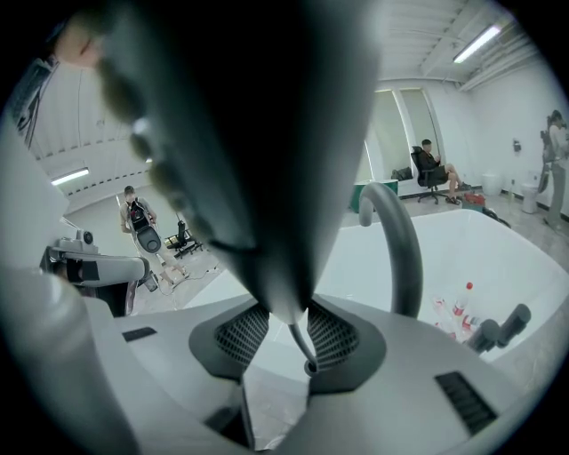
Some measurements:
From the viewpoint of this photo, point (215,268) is 86.9 in away.
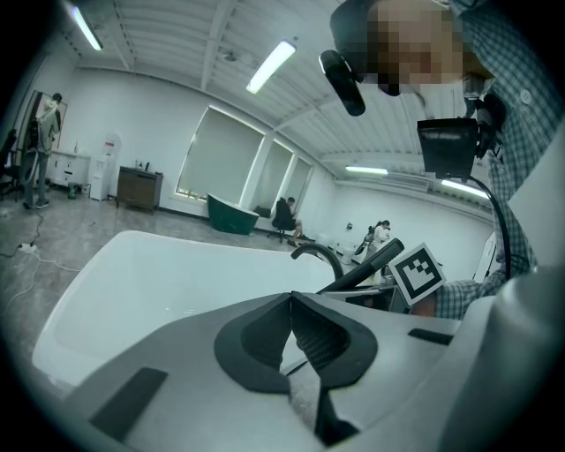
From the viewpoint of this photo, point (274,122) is 122.4 in away.
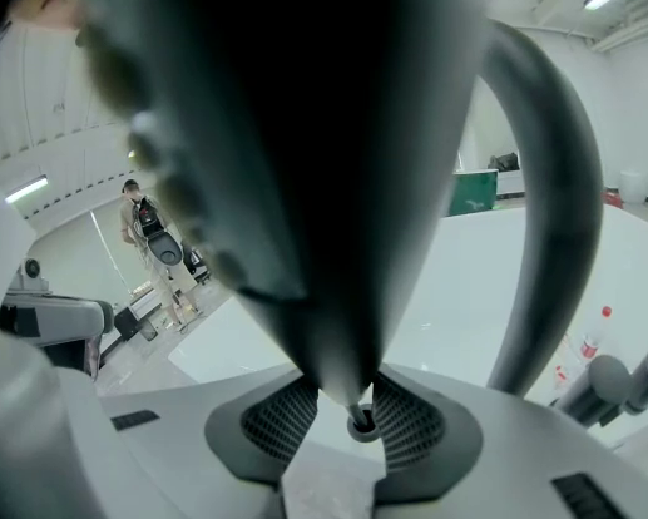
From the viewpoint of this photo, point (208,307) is 96.0 in away.
